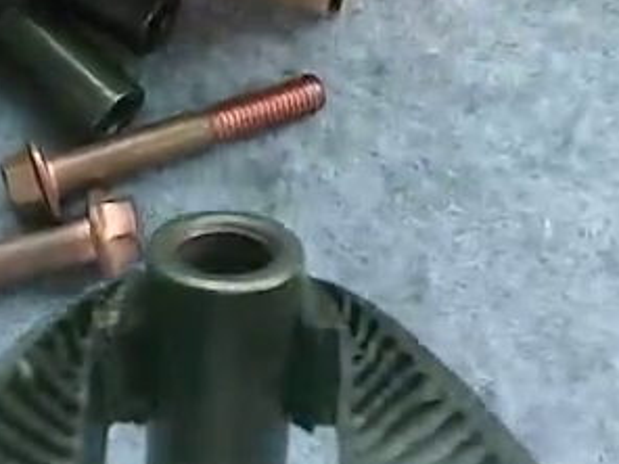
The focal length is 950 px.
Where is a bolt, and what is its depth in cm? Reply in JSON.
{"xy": [36, 180], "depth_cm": 20.3}
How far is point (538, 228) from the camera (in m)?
0.221
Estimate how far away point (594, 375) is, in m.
0.210
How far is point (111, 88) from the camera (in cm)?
21.0
